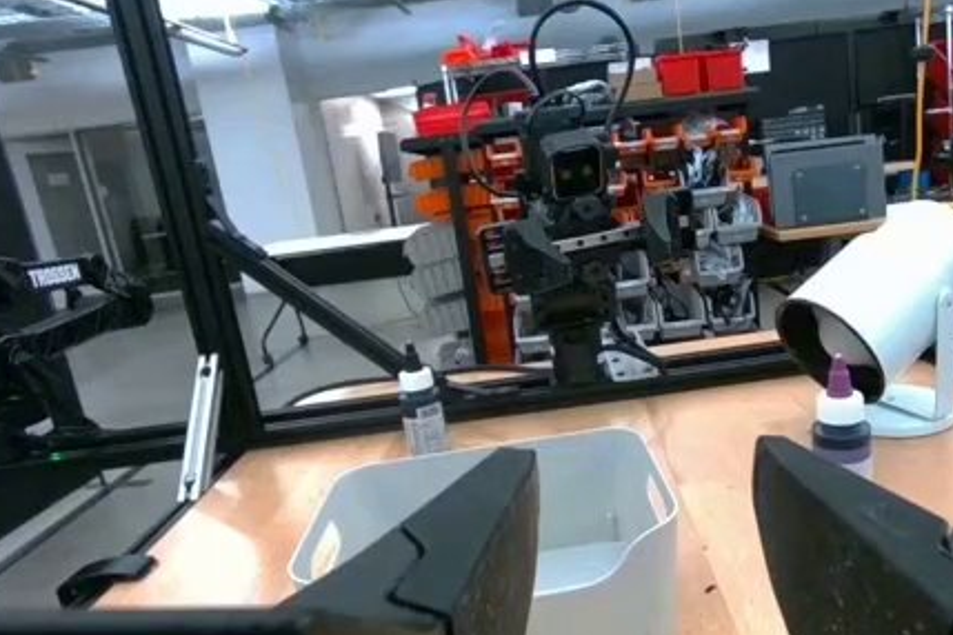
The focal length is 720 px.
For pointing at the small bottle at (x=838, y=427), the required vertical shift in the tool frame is down.
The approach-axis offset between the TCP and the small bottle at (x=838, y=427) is 28.4 centimetres.
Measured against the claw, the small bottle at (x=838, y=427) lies right.
